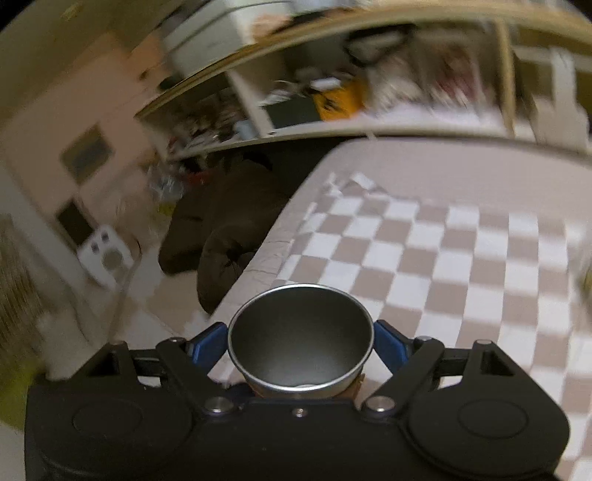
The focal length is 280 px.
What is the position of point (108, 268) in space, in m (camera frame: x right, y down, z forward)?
(-0.882, 0.049, 1.029)

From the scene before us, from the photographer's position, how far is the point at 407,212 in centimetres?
32.8

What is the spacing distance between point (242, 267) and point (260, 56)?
26.49 inches

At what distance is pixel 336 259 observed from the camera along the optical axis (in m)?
0.321

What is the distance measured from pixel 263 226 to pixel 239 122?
1.829 feet

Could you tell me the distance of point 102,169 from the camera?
1.529m

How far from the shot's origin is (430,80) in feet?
1.691

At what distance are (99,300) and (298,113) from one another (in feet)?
3.827

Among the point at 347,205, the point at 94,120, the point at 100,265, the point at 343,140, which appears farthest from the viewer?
the point at 94,120

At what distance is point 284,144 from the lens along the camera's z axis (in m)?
0.810

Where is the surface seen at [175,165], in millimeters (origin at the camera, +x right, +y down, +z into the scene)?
(-593, -431, 1144)

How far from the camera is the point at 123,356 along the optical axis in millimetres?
71

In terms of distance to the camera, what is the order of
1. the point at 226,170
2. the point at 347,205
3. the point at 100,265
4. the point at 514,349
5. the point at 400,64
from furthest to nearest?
the point at 100,265, the point at 226,170, the point at 400,64, the point at 347,205, the point at 514,349

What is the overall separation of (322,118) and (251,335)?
0.719 metres

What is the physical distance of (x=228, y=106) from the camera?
0.910 meters

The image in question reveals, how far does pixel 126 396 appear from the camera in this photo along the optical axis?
51mm

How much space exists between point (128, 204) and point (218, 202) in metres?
0.685

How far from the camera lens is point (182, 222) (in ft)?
2.984

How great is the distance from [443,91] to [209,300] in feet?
2.382

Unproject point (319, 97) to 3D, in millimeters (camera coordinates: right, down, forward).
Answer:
(46, -431, 658)

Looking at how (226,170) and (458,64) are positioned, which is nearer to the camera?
(458,64)

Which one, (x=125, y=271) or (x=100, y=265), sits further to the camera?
(x=125, y=271)

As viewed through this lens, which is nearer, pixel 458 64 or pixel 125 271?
pixel 458 64
